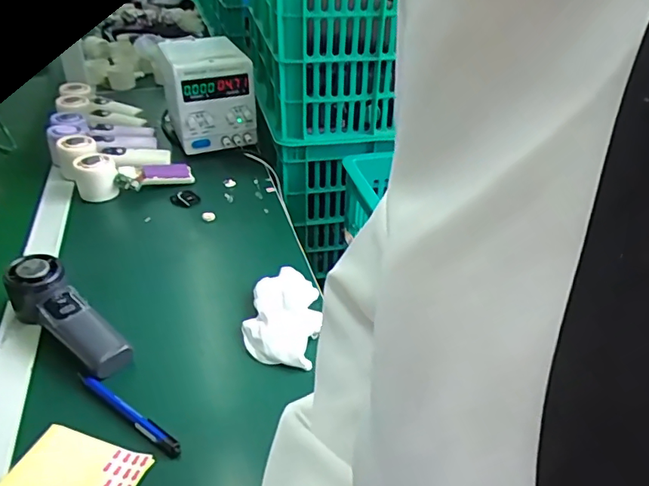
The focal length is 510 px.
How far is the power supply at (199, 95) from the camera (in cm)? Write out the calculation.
Opposite edges: (207, 37), (207, 153)
True size across the view: about 20.2 cm
Size in pixels = 153 - 37 = 116 px
Distance = focal length * true size / size in pixels = 510 * 20.2 / 116 = 88.8 cm
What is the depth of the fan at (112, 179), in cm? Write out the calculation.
Opposite edges: (77, 188), (189, 166)
True size across the view: about 17.1 cm
Size in pixels = sqrt((189 - 77)^2 + (188 - 166)^2) = 114 px
Distance = focal length * true size / size in pixels = 510 * 17.1 / 114 = 76.5 cm
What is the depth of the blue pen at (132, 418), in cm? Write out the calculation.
Opposite edges: (79, 374), (178, 456)
True size across the view: about 11.2 cm
Size in pixels = sqrt((178 - 79)^2 + (456 - 374)^2) = 129 px
Distance = focal length * true size / size in pixels = 510 * 11.2 / 129 = 44.3 cm
